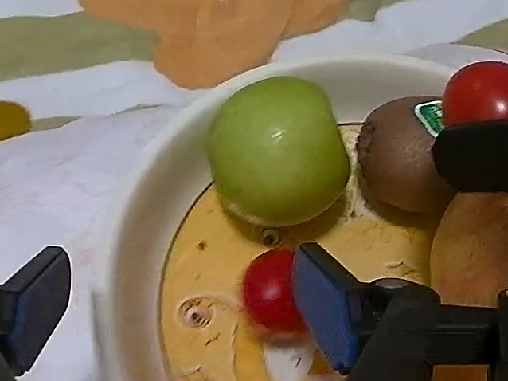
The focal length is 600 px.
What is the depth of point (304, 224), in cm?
22.6
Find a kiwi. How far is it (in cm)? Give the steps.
Pixel: (399, 156)
Opposite edges: (393, 100), (410, 214)
Apparent size = sqrt((410 - 393)^2 + (214 - 100)^2) = 115 px
Physical size: about 4.3 cm
Distance from the camera = focal length * physical size / apparent size = 600 * 4.3 / 115 = 22.4 cm
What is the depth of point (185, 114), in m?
0.223
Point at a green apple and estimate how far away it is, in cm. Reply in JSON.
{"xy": [276, 150], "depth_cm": 19.7}
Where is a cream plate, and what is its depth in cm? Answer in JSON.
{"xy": [130, 208], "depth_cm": 20.4}
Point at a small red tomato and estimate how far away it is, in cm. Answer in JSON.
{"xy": [267, 288], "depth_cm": 18.0}
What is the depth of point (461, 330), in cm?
9.0
